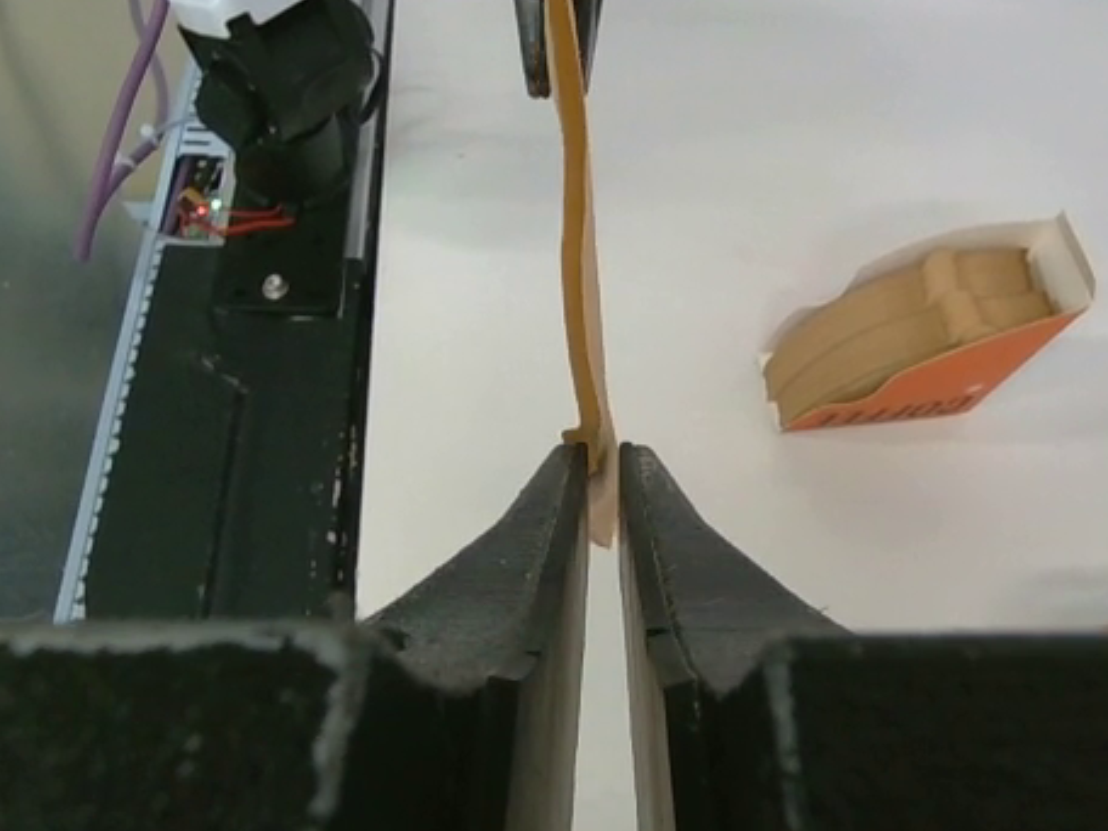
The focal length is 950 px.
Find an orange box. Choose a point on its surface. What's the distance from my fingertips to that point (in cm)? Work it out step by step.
Where the fingertips would meet: pixel (600, 465), depth ≈ 14.9 cm
Orange box: pixel (934, 321), depth ≈ 47.9 cm
Forward = object depth - fingertip depth = 47.9 - 14.9 = 33.0 cm
Right of the fingertips ≈ 16.6 cm
Down from the fingertips ≈ -3.5 cm
Total distance = sqrt(forward^2 + right^2 + down^2) = sqrt(33.0^2 + 16.6^2 + (-3.5)^2) = 37.1 cm
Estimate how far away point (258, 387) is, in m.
0.524
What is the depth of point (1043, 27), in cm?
77.1
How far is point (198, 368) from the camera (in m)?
0.525
